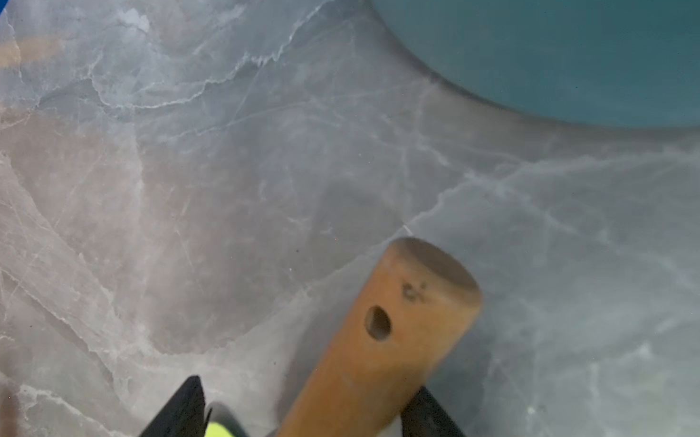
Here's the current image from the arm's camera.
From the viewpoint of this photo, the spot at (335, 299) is 11.2 cm away.
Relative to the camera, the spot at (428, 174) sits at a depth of 10.5 cm.
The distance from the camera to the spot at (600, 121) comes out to 9.5 cm.
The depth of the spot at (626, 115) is 9.4 cm.
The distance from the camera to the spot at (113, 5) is 14.3 cm.
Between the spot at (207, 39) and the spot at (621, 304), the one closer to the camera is the spot at (621, 304).
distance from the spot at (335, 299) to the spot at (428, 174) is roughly 4.9 cm
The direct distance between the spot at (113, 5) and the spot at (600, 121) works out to 20.6 cm.
